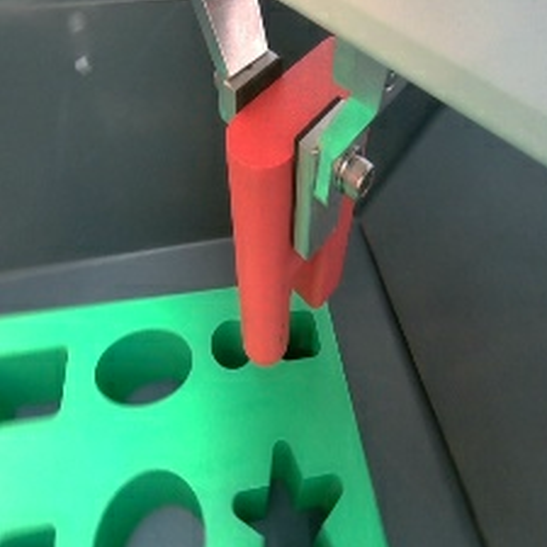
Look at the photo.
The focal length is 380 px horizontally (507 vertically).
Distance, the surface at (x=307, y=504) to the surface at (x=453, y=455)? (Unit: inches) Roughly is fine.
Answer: 4 in.
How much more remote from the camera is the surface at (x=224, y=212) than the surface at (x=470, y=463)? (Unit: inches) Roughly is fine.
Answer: 4 in.
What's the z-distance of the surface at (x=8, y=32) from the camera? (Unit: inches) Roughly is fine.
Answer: 9 in.
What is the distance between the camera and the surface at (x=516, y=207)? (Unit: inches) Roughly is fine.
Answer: 10 in.
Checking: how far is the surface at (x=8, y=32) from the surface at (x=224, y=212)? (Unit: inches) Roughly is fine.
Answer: 7 in.
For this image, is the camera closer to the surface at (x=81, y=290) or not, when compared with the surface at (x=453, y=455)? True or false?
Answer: False.
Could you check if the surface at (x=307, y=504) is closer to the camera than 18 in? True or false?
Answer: True.
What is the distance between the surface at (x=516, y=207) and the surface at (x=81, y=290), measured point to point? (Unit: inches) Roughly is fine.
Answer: 13 in.
